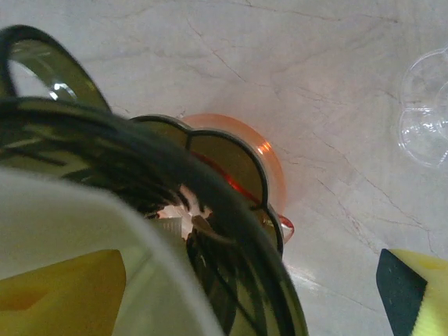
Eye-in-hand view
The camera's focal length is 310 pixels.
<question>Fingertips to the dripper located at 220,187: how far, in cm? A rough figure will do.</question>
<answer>approx. 5 centimetres</answer>
